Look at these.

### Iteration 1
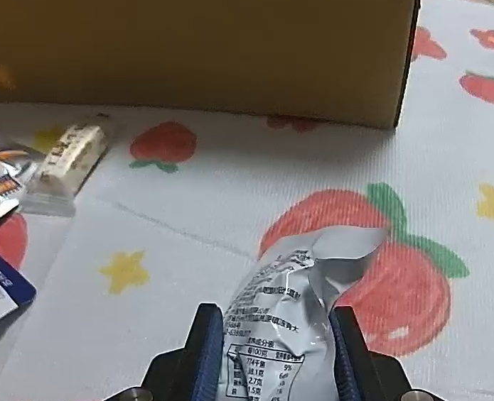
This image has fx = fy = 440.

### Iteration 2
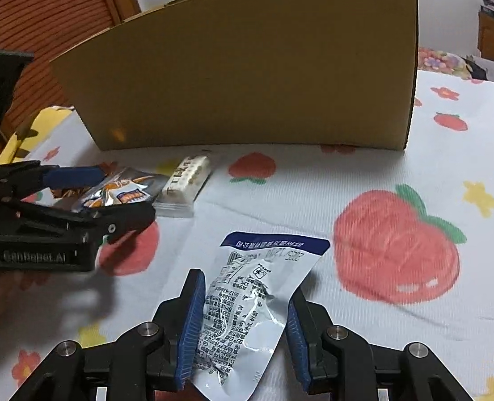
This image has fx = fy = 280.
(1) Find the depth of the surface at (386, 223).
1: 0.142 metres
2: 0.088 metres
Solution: 1: 0.142 metres
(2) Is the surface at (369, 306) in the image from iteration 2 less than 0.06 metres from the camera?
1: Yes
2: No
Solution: 2: No
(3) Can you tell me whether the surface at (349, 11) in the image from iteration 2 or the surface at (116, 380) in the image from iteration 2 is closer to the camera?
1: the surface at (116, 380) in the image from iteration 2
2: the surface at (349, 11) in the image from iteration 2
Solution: 1: the surface at (116, 380) in the image from iteration 2
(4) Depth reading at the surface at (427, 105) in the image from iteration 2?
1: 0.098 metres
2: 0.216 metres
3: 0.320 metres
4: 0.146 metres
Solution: 2: 0.216 metres
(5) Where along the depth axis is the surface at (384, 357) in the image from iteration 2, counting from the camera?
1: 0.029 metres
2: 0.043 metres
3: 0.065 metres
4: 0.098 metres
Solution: 3: 0.065 metres
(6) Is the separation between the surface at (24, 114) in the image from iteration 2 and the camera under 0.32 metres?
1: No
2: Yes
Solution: 1: No
